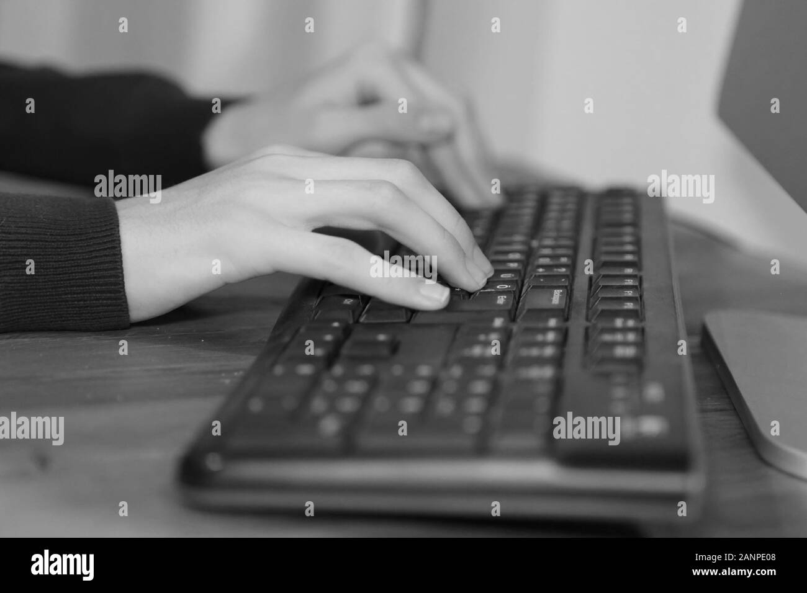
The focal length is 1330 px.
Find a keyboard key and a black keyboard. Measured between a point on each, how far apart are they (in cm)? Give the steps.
Keyboard key: at (338, 309), depth ≈ 52.6 cm
Black keyboard: at (478, 383), depth ≈ 44.2 cm
Gap across the image ≈ 5.6 cm
Depth gap = 52.6 − 44.2 = 8.4 cm
Total distance = √(gap across the image² + depth gap²) = √(5.6² + 8.4²) = 10.1 cm
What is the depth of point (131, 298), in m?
0.571
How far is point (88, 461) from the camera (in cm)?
45.6
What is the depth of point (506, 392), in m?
0.438
